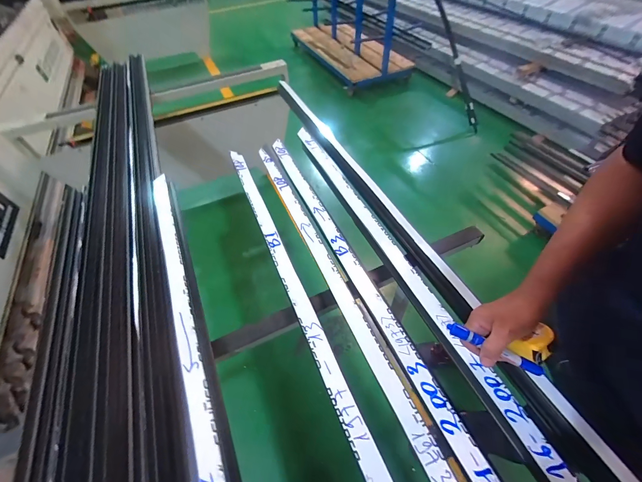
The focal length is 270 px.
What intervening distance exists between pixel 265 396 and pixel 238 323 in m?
0.39

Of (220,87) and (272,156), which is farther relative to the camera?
(220,87)

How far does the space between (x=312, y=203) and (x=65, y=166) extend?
6.449ft

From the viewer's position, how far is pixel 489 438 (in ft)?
3.47

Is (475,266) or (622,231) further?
(475,266)

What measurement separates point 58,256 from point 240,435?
909 mm

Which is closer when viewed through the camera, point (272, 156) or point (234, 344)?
point (234, 344)

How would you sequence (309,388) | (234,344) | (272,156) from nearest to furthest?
(234,344)
(272,156)
(309,388)

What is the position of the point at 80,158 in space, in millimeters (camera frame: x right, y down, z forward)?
(-1612, -553, 1828)

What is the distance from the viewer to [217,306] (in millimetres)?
1445

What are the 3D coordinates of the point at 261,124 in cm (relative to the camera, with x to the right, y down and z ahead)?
(-44.1, -86.6, 202.4)

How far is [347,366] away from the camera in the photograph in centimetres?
133.3

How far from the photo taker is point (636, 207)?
13.75 inches

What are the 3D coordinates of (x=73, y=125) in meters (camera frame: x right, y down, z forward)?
(-1.566, -0.728, 1.725)

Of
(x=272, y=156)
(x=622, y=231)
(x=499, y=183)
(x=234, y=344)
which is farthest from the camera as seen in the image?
(x=499, y=183)

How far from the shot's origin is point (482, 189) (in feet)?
6.35

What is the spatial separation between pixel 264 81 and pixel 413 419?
1936mm

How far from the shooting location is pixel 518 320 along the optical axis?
1.308 feet

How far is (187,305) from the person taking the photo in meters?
0.63

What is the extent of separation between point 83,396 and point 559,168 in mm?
2586

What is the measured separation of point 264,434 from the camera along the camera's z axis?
1107 mm

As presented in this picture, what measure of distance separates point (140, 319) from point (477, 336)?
73.5cm

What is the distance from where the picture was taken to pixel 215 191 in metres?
2.31
